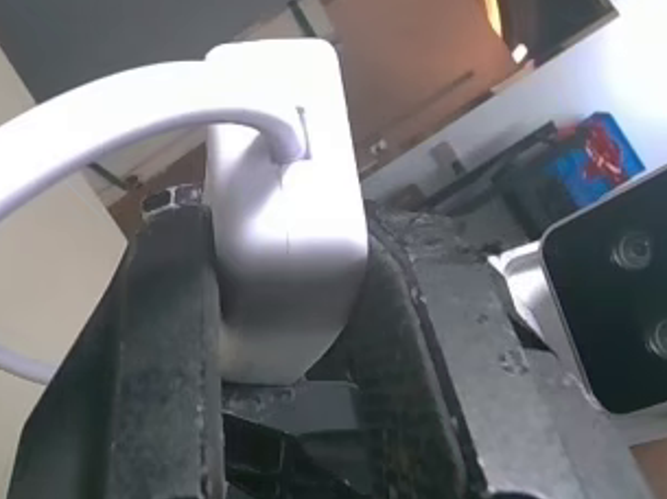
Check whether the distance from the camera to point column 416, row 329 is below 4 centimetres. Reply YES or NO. NO
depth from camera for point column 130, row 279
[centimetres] I'd estimate 8 centimetres.
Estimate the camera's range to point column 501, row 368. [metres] 0.07 metres.
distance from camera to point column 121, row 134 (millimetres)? Approximately 71 millimetres.
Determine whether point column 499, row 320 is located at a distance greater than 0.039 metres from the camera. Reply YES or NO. YES
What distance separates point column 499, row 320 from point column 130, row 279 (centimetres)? Around 3 centimetres.
